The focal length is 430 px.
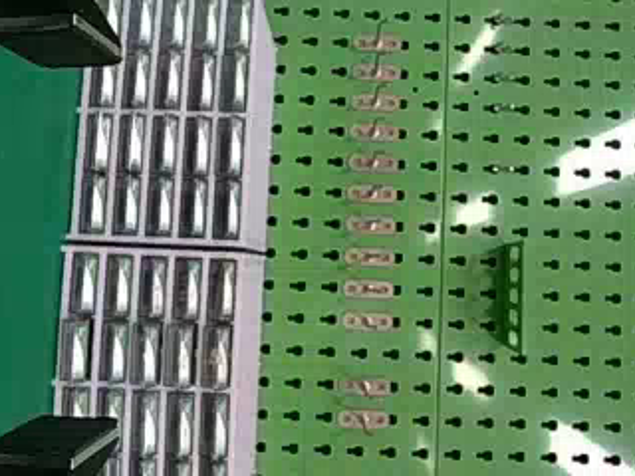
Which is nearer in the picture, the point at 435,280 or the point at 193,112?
the point at 193,112

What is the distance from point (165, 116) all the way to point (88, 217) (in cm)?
15.8

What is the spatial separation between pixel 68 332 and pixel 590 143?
2.605 ft

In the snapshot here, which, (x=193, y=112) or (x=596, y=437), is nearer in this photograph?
(x=193, y=112)

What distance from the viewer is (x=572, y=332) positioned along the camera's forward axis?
64.2 cm

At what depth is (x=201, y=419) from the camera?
0.51 m

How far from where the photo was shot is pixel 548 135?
0.67 metres

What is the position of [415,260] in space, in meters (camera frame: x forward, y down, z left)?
(0.664, 0.036, -0.154)

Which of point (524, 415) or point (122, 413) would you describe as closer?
point (122, 413)

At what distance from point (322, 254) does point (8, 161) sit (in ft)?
1.33

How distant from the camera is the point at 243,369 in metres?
0.55

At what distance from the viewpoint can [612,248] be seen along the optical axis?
2.129 ft

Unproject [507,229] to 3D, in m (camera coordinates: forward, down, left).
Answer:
(0.660, -0.014, -0.299)

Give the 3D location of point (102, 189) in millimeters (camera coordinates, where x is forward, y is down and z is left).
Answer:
(541, -60, 265)

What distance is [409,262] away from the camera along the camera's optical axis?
2.178 feet

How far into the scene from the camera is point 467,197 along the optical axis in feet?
2.20

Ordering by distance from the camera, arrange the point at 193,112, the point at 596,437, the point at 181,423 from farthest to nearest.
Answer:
the point at 596,437, the point at 193,112, the point at 181,423

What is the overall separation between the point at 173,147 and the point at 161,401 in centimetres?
30.6

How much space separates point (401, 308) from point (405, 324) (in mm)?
25

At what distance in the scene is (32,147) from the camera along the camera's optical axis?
1.588 feet

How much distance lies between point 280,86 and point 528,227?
0.46 meters

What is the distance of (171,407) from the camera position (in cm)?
51.2

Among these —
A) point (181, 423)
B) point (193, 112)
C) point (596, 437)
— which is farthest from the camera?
point (596, 437)
